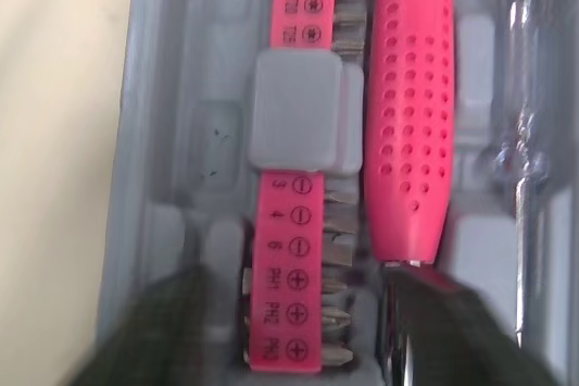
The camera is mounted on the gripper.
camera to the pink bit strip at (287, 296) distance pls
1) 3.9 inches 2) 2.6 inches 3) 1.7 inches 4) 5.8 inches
1) 3.9 inches
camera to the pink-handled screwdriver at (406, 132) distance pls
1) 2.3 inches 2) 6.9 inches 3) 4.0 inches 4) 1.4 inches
3) 4.0 inches
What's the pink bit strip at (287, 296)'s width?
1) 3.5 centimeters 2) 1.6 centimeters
2) 1.6 centimeters
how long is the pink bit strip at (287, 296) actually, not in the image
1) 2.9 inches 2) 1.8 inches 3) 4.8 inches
2) 1.8 inches
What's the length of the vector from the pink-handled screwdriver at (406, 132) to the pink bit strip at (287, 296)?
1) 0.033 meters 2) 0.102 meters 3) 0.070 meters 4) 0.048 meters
4) 0.048 meters
